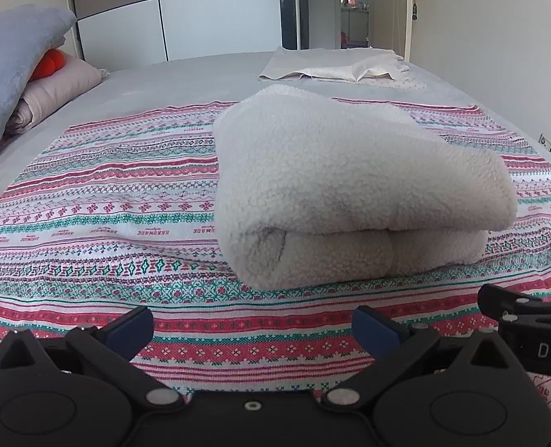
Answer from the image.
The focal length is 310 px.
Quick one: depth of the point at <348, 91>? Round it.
About 77 cm.
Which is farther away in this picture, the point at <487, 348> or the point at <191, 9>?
The point at <191, 9> is the farther one.
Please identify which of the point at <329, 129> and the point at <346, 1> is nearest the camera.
The point at <329, 129> is the nearer one.
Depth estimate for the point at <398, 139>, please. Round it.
Roughly 24 cm.
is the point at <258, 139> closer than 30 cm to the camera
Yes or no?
Yes
